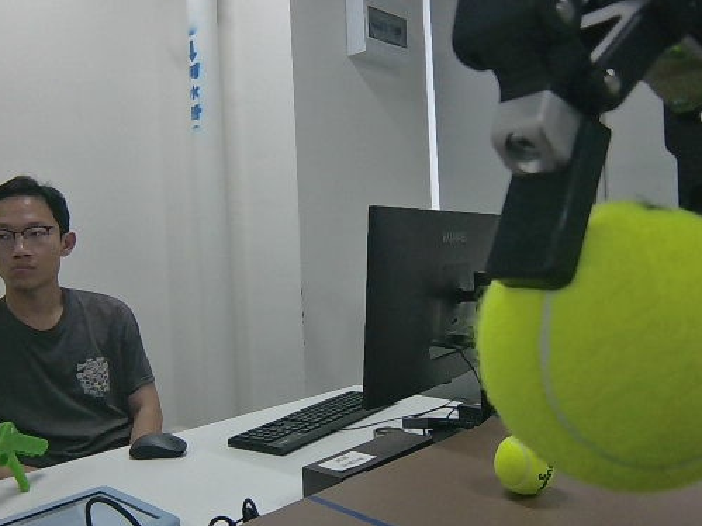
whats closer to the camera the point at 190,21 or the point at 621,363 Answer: Going with the point at 621,363.
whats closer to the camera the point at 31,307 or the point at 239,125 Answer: Going with the point at 31,307.
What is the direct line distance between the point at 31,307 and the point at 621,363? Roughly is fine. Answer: Best guess: 1.6 meters.
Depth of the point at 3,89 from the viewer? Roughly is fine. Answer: I'd say 2.3 meters.
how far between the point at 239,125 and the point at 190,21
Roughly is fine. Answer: roughly 0.4 meters
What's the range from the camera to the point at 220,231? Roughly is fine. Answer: The depth is 2.5 meters.
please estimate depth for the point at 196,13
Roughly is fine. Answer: I'd say 2.5 meters.
